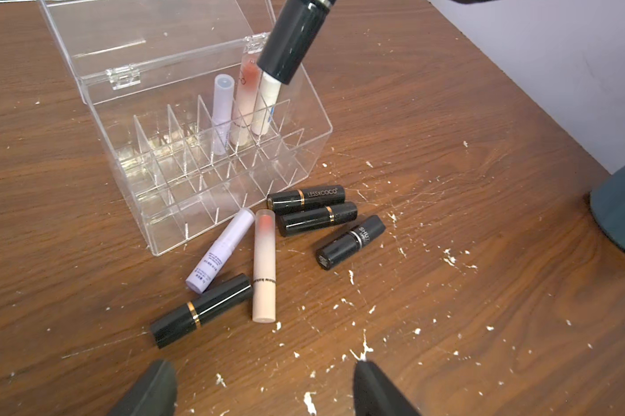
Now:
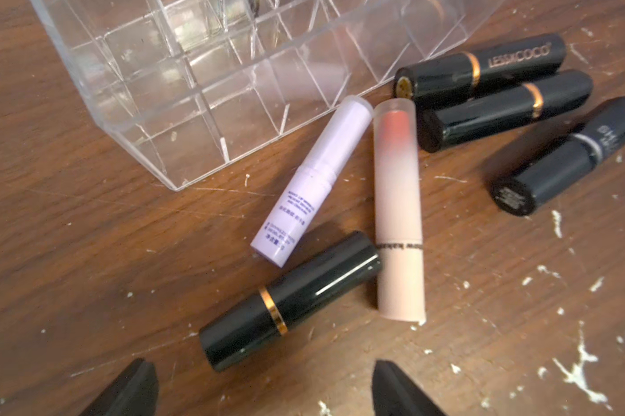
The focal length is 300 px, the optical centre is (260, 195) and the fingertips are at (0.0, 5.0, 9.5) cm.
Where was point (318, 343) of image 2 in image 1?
[218, 339]
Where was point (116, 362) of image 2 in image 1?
[94, 350]
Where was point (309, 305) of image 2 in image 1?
[213, 310]
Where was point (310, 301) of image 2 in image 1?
[214, 307]
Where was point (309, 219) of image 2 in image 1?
[219, 268]
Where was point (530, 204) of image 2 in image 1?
[329, 263]
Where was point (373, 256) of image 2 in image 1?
[249, 285]
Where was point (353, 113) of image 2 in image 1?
[244, 216]
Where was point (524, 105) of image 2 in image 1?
[325, 216]
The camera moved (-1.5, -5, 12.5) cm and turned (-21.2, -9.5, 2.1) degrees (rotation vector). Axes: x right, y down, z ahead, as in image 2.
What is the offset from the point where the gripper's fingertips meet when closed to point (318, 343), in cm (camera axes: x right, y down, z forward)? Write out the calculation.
Same point in image 1: (218, 339)
Lens distortion: small
Corrected for the turn = (218, 339) rotated by (21.2, 9.5, -2.1) degrees = (273, 218)
Parallax in y = 218 − 343 = -125 px
Pixels from centre = 218 − 195 = 23 px
Depth = (focal length × move down − pixels from centre × move ahead) ÷ parallax = (300 × (-5) − 23 × 12.5) ÷ (-125) = (-1500 − 287.5) ÷ (-125) = -1787.5 ÷ (-125) = 14.3 cm
Right of the camera ≈ 2.8 cm
Down from the camera ≈ 6.5 cm
Offset = (right, down, depth) − fingertips = (2.8, 6.5, 14.3) − (0.0, 5.0, 9.5) = (2.8, 1.5, 4.8) cm
Between the fingers? no
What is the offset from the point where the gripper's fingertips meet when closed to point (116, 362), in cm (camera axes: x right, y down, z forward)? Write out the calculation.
Same point in image 1: (94, 350)
Lens distortion: small
Corrected for the turn = (94, 350) rotated by (21.2, 9.5, -2.1) degrees = (171, 225)
Parallax in y = 225 − 362 = -137 px
Pixels from centre = 225 − 195 = 30 px
Depth = (focal length × move down − pixels from centre × move ahead) ÷ parallax = (300 × (-5) − 30 × 12.5) ÷ (-137) = (-1500 − 375) ÷ (-137) = -1875 ÷ (-137) = 13.7 cm
Right of the camera ≈ -6.6 cm
Down from the camera ≈ 7.1 cm
Offset = (right, down, depth) − fingertips = (-6.6, 7.1, 13.7) − (0.0, 5.0, 9.5) = (-6.6, 2.1, 4.2) cm
Between the fingers? no
